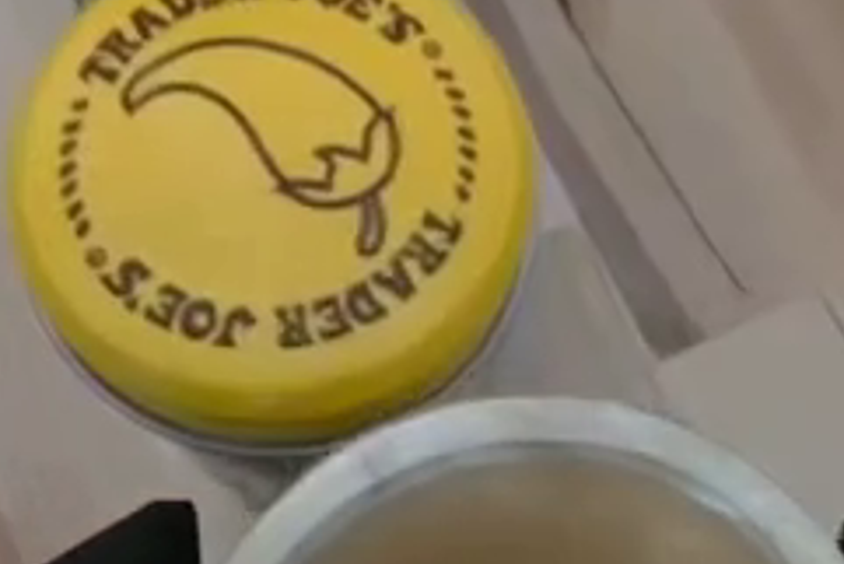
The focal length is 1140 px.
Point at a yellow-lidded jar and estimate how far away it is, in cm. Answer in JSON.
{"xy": [278, 145], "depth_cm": 10.0}
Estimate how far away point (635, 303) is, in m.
0.212
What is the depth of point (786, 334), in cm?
21.0
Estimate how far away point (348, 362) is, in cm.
9.7
